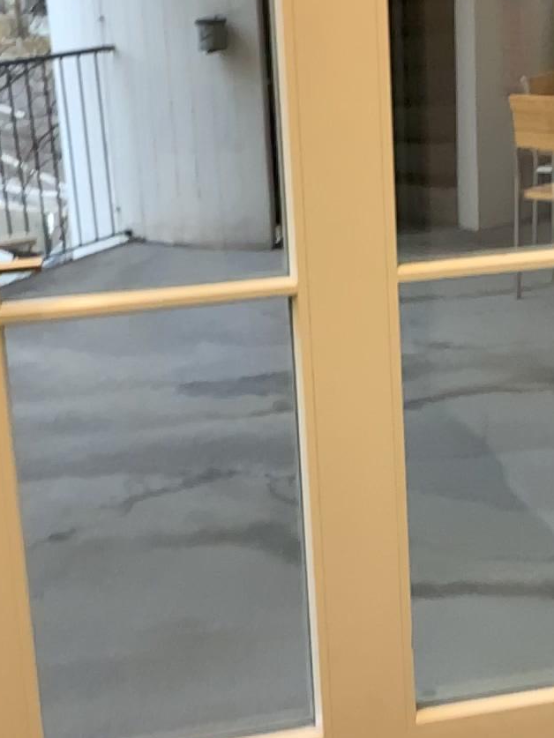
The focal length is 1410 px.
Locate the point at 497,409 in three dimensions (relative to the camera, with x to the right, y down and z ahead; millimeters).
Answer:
(581, 107, 3714)

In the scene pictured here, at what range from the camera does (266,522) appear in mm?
3732

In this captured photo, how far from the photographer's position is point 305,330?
221 cm

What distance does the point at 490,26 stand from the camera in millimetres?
3413

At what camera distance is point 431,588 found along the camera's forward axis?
10.8 ft

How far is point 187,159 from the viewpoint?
457 cm

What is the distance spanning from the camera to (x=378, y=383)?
7.35ft

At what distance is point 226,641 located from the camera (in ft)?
10.2

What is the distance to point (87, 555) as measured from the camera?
11.7 feet

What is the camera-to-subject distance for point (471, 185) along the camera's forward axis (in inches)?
150
